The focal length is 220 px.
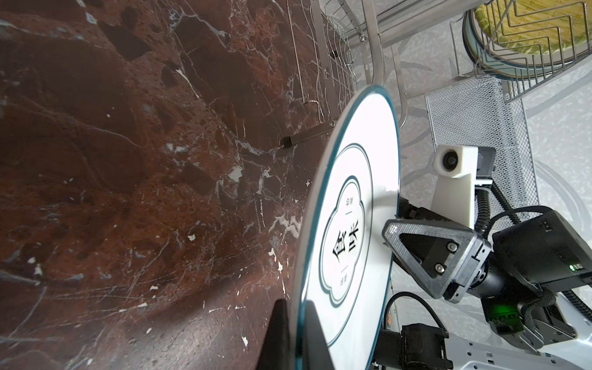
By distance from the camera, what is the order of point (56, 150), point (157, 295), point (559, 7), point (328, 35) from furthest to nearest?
point (328, 35) > point (559, 7) > point (157, 295) > point (56, 150)

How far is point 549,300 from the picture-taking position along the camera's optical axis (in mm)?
224

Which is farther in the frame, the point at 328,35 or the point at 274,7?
the point at 328,35

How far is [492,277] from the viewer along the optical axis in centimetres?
24.2

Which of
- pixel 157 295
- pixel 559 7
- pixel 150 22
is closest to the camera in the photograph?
pixel 157 295

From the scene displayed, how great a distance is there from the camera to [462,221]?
21.2 centimetres

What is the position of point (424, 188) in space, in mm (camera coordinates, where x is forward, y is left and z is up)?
(688, -404, -10)

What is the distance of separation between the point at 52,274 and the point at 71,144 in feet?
0.228

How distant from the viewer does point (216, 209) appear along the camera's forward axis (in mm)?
217

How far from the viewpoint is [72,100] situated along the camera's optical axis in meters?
0.141

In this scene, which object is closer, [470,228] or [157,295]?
[157,295]

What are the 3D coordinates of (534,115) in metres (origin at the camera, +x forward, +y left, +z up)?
(0.552, -0.610, 0.166)

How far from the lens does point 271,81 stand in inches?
12.91

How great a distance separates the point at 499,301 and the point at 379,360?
302mm

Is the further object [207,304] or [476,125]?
[476,125]

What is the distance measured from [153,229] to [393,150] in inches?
7.98

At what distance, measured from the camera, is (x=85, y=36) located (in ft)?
0.496

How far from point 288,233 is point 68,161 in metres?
0.227

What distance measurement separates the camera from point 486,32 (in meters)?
0.307

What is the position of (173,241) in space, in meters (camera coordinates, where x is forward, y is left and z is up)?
(0.178, 0.097, -0.042)

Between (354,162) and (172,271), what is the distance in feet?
0.515

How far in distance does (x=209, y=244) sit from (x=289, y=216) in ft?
0.432

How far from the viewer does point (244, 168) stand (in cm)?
25.5
